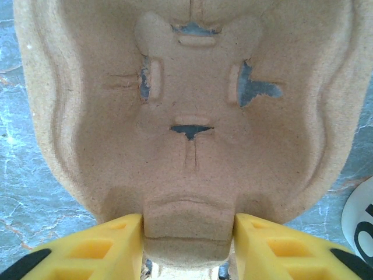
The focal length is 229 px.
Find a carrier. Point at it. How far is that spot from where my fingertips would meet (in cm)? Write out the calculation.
Where the fingertips would meet: pixel (189, 223), depth ~ 9.3 cm
Carrier: pixel (186, 88), depth ~ 11.2 cm
Forward = object depth - fingertip depth = 11.2 - 9.3 = 1.9 cm
Right of the fingertips ~ -0.1 cm
Down from the fingertips ~ -6.0 cm
Distance = sqrt(forward**2 + right**2 + down**2) = sqrt(1.9**2 + (-0.1)**2 + (-6.0)**2) = 6.3 cm
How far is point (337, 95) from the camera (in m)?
0.069
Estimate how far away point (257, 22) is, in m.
0.097
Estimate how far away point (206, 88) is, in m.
0.111
